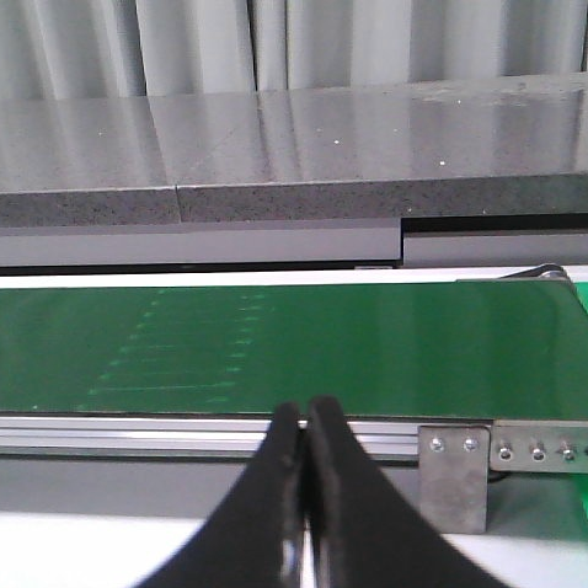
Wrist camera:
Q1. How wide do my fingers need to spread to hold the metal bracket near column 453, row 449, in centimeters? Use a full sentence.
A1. The metal bracket near column 453, row 449 is roughly 3.1 centimeters across.

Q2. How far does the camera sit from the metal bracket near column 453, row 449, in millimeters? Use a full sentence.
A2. From where the picture was taken, the metal bracket near column 453, row 449 is about 288 millimeters away.

